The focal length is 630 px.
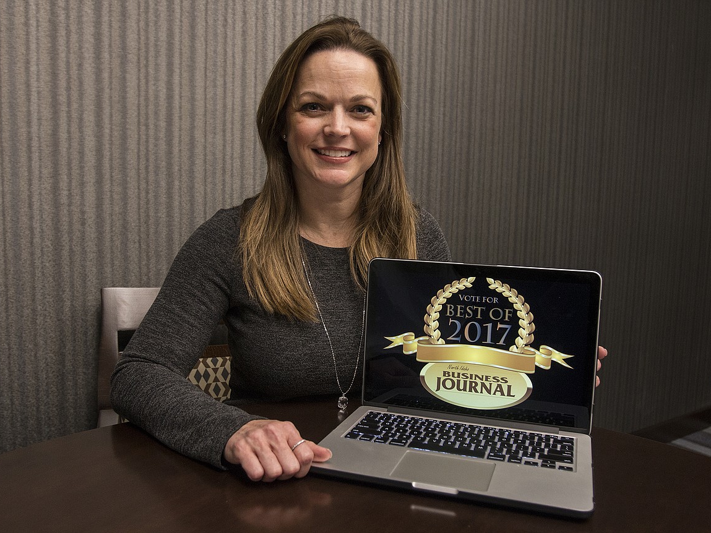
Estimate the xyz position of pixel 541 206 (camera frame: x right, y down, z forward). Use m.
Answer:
(0.83, -0.27, 2.80)

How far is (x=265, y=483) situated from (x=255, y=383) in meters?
0.50

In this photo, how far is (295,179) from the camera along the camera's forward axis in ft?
4.57

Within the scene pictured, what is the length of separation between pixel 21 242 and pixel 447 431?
3.98ft

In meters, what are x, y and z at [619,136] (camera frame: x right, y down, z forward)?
(1.27, -0.63, 3.04)

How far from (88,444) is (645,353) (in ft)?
9.97

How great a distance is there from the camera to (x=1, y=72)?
1508mm

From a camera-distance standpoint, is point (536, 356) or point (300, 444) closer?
point (300, 444)

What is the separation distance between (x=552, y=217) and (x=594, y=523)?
7.54ft

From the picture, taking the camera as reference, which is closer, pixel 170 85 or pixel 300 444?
pixel 300 444

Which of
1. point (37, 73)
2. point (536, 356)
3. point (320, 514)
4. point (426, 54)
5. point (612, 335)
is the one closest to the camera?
point (320, 514)

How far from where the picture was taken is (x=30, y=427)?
165 centimetres

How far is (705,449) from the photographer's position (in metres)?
3.25

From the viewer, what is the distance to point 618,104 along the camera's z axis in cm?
301

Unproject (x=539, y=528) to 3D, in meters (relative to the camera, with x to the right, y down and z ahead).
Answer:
(0.20, 0.28, 0.68)

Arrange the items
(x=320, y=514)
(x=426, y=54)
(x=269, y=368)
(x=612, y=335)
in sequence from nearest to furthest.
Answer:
(x=320, y=514), (x=269, y=368), (x=426, y=54), (x=612, y=335)

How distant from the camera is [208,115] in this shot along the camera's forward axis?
183cm

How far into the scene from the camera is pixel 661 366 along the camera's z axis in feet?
11.1

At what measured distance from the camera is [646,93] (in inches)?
122

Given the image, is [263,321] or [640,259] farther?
[640,259]

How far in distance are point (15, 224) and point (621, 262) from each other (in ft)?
8.76

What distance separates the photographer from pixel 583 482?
2.51 feet

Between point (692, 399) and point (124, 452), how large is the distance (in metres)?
3.57
